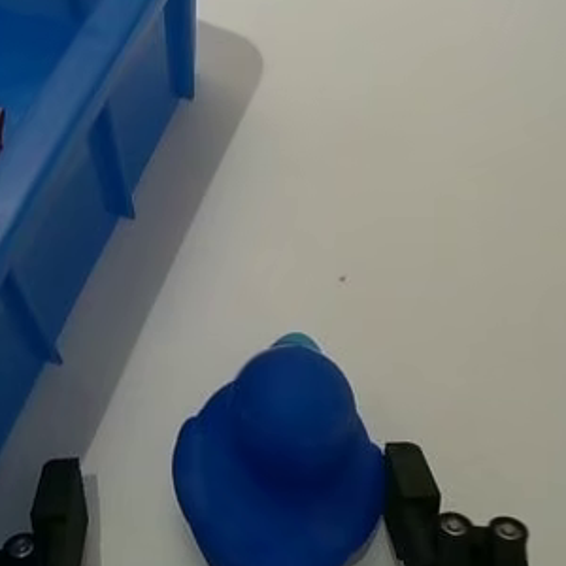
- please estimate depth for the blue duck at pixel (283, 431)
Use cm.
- About 14.9 cm.
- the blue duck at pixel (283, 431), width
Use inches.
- About 1.8 in.
